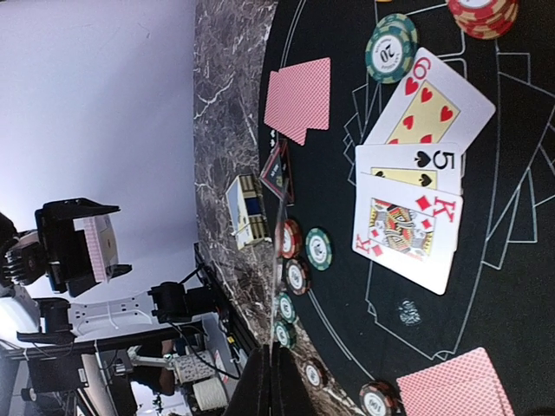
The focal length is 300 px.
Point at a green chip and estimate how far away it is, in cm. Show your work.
Location: (318, 244)
Edge pixels: (315, 228), (322, 269)
Size in pixels = √((322 - 315)² + (269 - 228)²) = 42 px
Physical size ≈ 4.0 cm
Depth = focal length × physical size / size in pixels = 300 × 4.0 / 42 = 28.6 cm
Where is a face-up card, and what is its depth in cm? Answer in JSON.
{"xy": [434, 106], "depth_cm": 14.8}
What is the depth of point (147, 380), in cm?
140.0
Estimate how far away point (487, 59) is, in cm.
11.1
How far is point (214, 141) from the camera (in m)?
0.541
